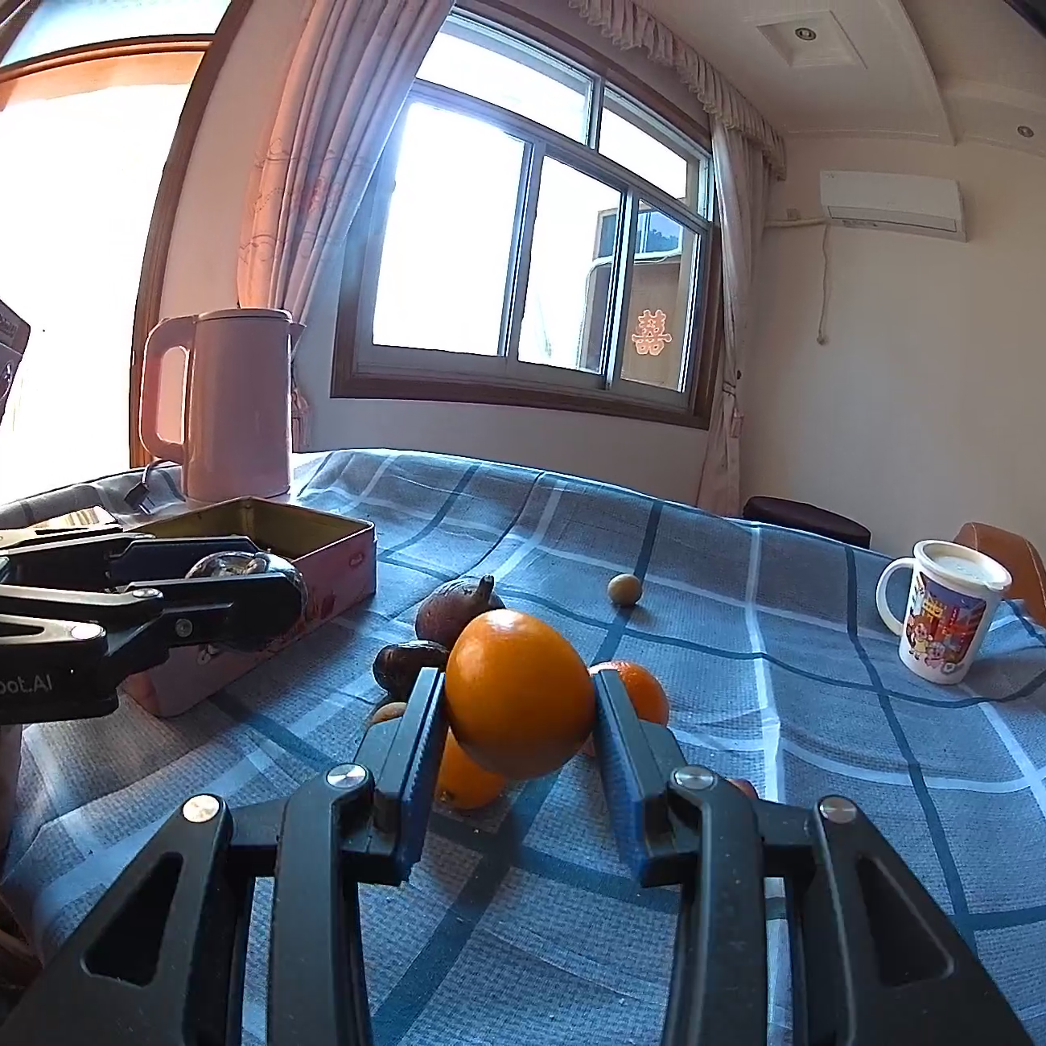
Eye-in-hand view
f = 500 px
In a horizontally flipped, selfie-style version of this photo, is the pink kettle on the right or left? right
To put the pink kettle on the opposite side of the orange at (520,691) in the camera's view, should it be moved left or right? right
